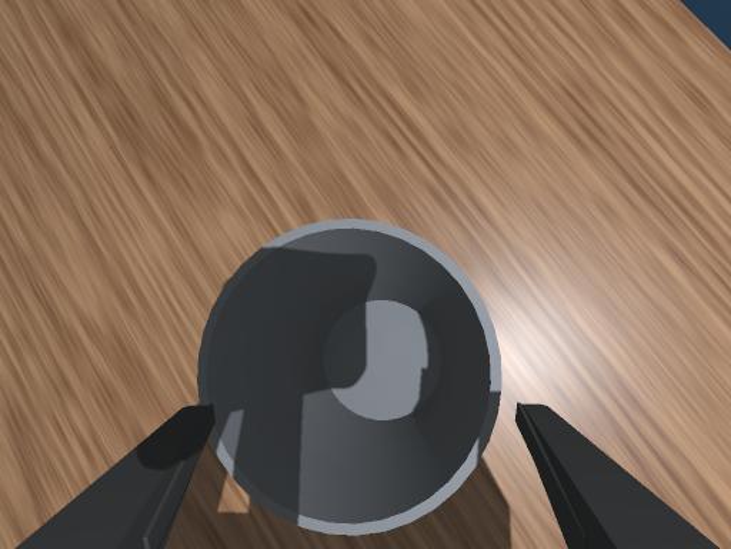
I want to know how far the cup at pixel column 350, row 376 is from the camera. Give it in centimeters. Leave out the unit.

23.2

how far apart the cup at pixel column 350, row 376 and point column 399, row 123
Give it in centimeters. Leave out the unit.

13.2

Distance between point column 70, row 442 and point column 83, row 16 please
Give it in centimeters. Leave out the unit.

24.8

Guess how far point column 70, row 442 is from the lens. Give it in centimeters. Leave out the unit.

25.3

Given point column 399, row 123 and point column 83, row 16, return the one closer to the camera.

point column 399, row 123

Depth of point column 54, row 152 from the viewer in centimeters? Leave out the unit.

28.0

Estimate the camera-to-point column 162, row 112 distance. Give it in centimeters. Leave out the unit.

27.3

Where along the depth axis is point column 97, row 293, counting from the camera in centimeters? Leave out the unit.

26.3

